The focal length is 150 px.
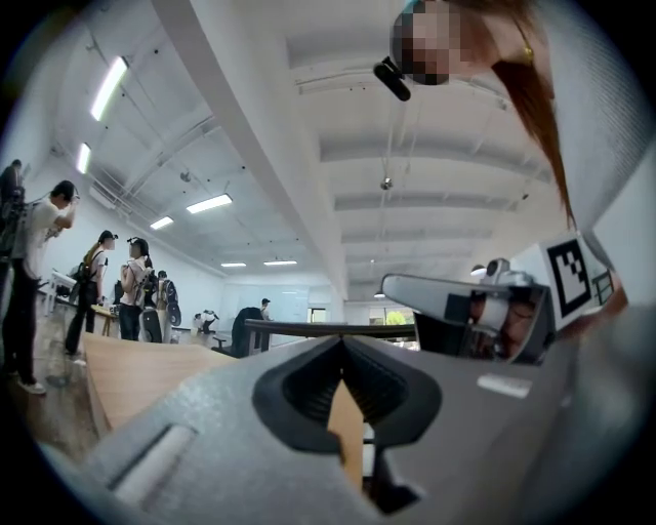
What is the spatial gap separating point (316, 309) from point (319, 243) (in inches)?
117.71

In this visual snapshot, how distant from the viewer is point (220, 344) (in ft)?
5.304

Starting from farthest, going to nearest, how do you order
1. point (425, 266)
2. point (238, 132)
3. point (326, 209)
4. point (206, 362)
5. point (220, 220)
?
1. point (425, 266)
2. point (220, 220)
3. point (326, 209)
4. point (238, 132)
5. point (206, 362)

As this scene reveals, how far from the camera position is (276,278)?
16.511 feet

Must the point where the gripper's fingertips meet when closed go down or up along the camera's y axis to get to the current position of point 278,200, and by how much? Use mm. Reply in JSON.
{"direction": "up", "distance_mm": 624}

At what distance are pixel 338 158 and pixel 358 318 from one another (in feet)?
15.595

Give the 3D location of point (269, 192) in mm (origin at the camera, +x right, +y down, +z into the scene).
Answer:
(-550, -612, 1258)

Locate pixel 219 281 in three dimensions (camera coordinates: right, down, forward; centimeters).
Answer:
(-391.1, 72.8, 475.2)

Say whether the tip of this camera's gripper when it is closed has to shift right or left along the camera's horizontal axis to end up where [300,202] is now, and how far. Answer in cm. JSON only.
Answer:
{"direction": "left", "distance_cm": 33.5}

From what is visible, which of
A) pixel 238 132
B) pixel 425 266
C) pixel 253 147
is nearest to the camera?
pixel 238 132

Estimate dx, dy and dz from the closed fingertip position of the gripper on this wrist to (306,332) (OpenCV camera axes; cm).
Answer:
(-15.4, 38.7, 78.0)

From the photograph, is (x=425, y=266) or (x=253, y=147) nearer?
(x=253, y=147)

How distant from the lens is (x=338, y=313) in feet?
16.119

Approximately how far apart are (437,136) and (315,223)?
2.292 meters

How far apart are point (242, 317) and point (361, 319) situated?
4233mm

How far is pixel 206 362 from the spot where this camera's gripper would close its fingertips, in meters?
0.959

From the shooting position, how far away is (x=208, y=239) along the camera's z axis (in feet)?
14.282

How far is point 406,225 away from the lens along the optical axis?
391.9 cm

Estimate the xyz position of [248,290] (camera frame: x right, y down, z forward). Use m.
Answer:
(-2.739, 0.996, 4.751)

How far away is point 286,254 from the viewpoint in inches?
201.75

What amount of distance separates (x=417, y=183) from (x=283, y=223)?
10.717 feet

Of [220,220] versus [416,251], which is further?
[416,251]

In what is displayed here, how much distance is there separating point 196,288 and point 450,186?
23.460 feet

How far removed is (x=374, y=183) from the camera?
2.745m

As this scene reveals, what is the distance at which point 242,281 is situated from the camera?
16.101 ft

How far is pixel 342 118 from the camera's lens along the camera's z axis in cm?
163.2
